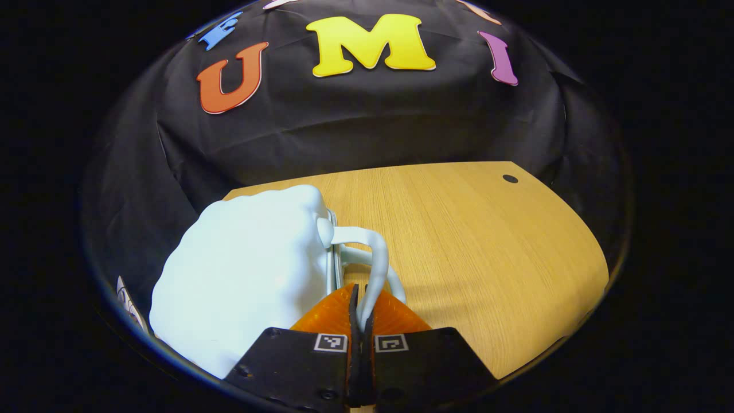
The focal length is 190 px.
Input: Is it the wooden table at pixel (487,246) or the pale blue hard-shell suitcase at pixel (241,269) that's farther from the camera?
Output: the wooden table
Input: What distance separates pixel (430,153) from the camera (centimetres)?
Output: 53.1 centimetres
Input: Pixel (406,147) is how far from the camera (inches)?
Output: 20.3 inches
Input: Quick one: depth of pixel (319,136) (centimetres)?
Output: 48.5 centimetres
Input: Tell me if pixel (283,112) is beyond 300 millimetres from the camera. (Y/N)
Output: Y
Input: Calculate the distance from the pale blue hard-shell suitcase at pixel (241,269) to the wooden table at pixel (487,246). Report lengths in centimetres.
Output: 32.9 centimetres
